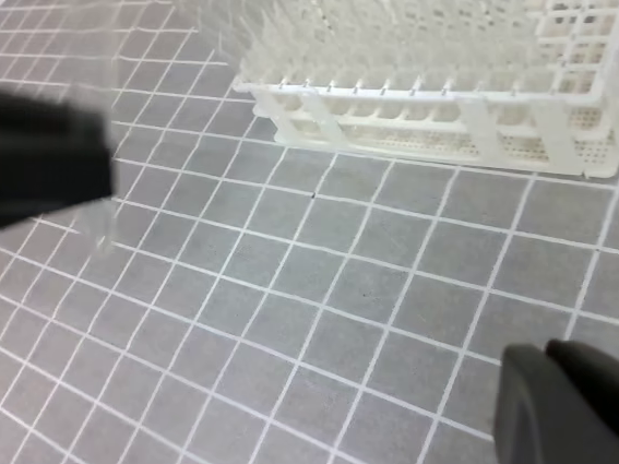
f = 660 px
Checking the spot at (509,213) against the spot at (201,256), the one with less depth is the spot at (509,213).
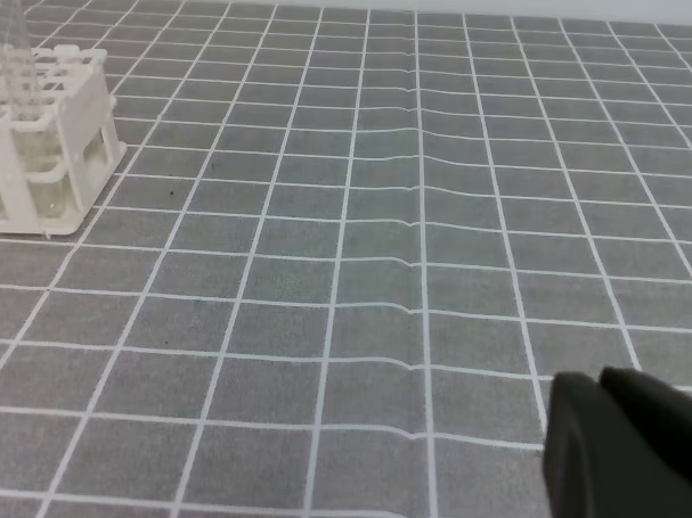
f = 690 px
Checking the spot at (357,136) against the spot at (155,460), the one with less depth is the spot at (155,460).
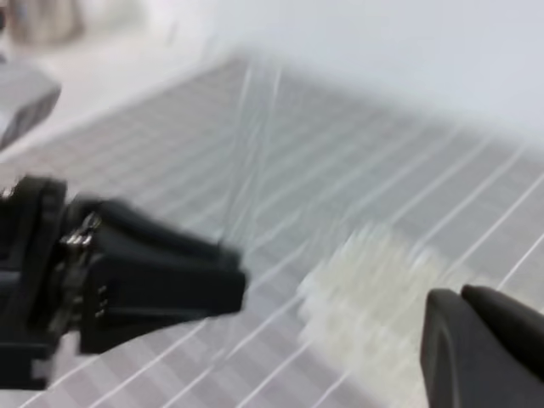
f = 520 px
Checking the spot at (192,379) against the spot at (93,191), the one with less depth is the spot at (192,379).
